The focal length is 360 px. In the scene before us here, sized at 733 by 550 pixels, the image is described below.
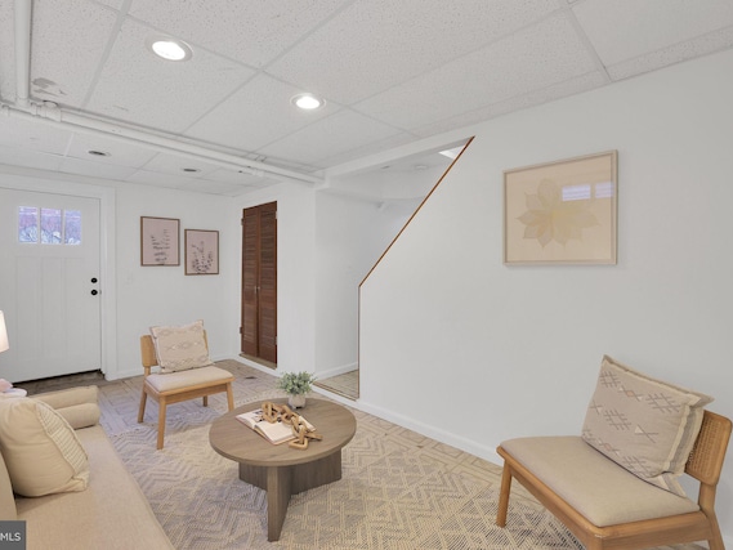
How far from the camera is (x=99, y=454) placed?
1611 millimetres

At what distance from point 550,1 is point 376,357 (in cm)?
267

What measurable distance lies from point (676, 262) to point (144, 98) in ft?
10.1

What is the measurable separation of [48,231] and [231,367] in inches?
101

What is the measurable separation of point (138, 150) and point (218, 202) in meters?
1.99

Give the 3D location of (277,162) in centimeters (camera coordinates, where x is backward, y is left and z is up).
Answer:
(-352, 89, 111)

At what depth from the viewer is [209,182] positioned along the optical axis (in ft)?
13.8

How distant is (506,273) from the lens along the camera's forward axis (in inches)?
96.7

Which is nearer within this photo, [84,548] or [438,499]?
[84,548]

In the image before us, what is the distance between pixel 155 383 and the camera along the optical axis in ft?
8.92

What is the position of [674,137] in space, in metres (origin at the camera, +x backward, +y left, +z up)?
(-1.90, -1.55, 0.70)

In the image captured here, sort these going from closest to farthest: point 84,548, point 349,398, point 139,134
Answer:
point 84,548 → point 139,134 → point 349,398

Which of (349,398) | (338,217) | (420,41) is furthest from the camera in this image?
(338,217)

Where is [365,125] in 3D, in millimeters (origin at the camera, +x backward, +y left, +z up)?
(-2622, 14, 1087)

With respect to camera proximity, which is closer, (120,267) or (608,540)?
(608,540)

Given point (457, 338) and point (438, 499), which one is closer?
point (438, 499)

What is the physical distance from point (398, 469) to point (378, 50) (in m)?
2.45

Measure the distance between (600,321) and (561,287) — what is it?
0.27 meters

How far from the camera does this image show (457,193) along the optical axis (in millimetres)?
2699

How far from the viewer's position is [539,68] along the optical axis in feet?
6.28

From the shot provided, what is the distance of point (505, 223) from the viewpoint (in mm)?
2448

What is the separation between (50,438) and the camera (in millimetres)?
1266

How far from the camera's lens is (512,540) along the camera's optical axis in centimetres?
179
